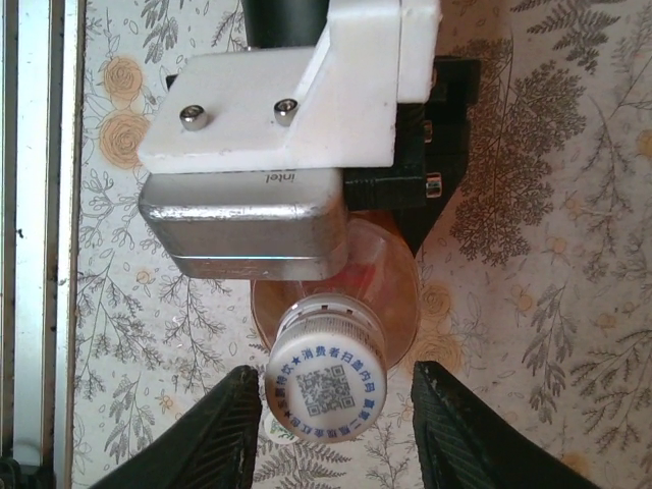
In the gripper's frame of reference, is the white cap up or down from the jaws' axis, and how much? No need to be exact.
Up 7 millimetres.
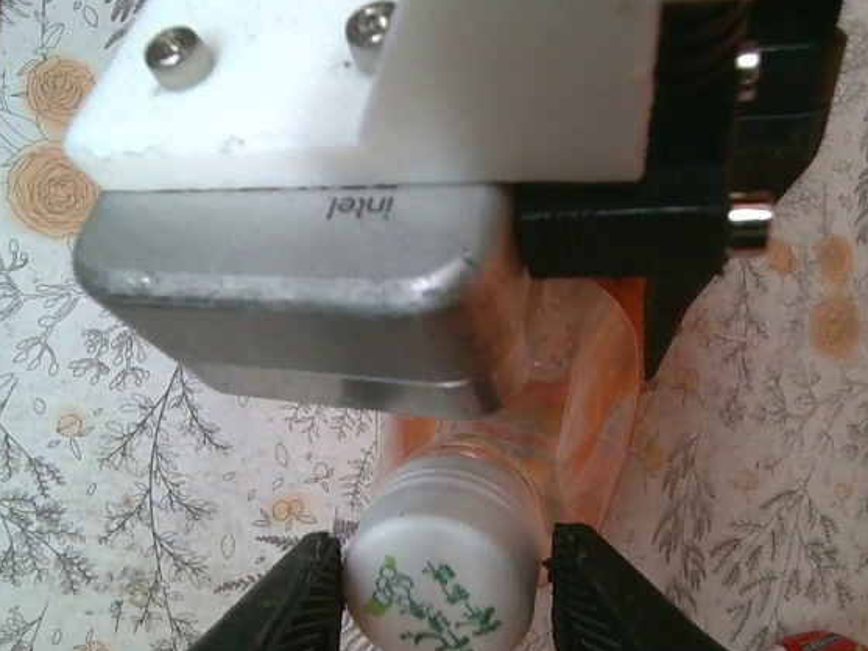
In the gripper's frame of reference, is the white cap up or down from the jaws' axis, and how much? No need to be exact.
Up 8 millimetres.
